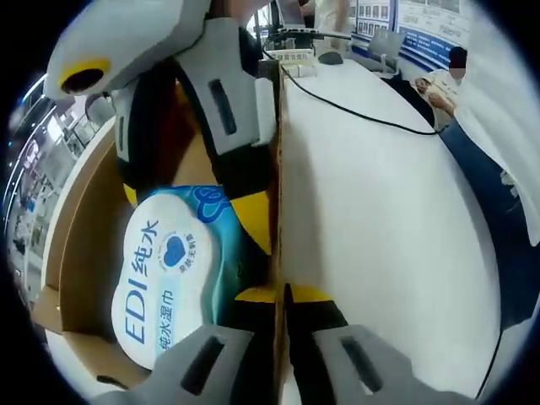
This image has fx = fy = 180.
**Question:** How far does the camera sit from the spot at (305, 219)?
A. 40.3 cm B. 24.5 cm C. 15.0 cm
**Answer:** C

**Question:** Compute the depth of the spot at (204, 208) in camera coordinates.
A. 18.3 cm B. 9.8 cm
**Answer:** B

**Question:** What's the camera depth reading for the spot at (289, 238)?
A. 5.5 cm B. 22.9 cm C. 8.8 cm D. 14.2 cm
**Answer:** D

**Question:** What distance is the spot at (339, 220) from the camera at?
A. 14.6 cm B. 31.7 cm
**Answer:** A

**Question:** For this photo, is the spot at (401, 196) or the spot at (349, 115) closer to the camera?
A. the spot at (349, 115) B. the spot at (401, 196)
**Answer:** B

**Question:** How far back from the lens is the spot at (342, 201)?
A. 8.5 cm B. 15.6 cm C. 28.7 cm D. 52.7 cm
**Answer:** B

